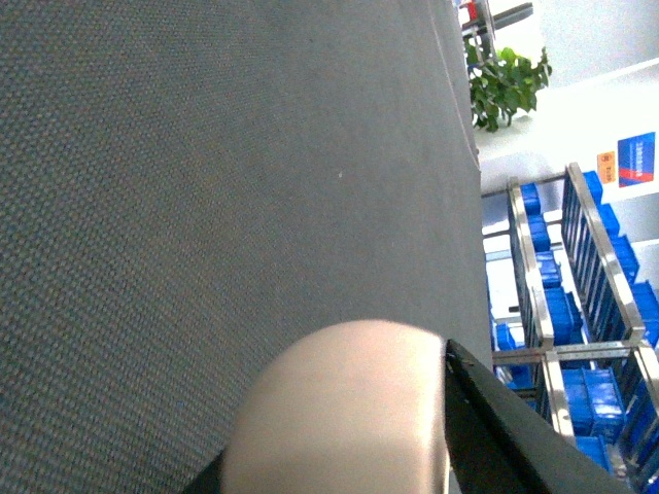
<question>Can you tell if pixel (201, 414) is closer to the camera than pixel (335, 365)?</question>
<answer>no</answer>
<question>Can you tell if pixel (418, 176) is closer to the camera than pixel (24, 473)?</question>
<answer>no</answer>
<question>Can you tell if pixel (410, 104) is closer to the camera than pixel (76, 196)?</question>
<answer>no</answer>
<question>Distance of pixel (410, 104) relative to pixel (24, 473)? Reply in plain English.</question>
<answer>distance from pixel (24, 473) to pixel (410, 104) is roughly 52.2 centimetres</answer>
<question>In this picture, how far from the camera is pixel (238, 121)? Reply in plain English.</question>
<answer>The depth of pixel (238, 121) is 18.1 centimetres.</answer>
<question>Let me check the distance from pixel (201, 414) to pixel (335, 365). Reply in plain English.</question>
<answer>Between pixel (201, 414) and pixel (335, 365), the distance is 7.8 centimetres.</answer>
